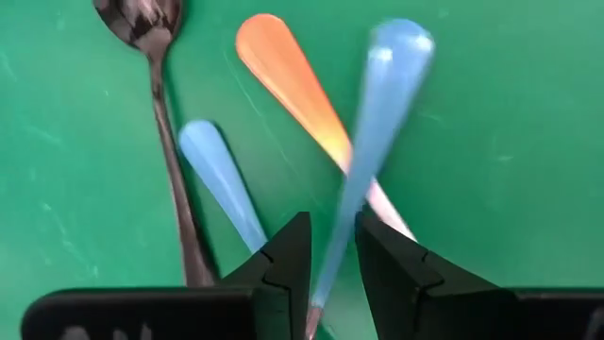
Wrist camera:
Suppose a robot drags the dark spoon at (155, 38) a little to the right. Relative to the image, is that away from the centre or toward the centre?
Toward the centre.
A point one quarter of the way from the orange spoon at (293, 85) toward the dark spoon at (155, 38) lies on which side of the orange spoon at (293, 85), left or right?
Left.
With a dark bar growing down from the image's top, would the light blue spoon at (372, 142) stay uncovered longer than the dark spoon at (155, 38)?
Yes.
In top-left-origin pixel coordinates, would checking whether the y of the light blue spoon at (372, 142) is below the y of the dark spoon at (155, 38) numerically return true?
No.
